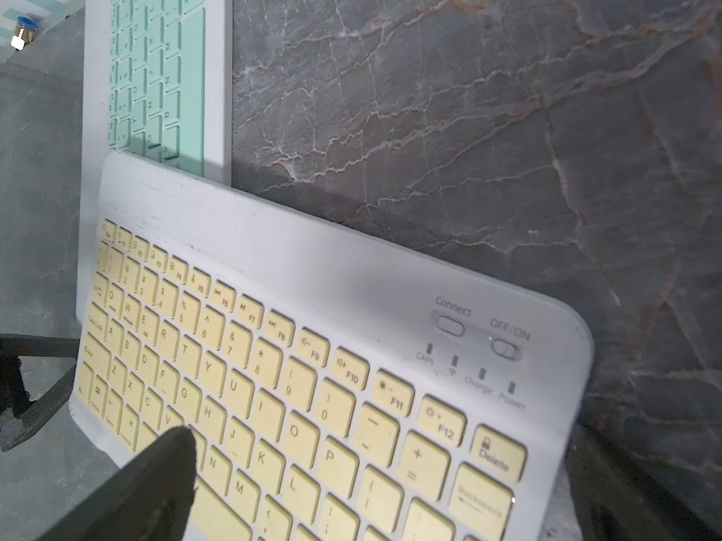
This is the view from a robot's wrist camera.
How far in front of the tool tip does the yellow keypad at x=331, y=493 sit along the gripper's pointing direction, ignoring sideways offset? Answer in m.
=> About 0.024 m.
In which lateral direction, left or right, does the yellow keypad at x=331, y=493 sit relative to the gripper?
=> From what I can see, left.
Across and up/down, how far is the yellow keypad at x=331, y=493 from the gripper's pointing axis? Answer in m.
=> Shift 0.019 m left and 0.051 m down.
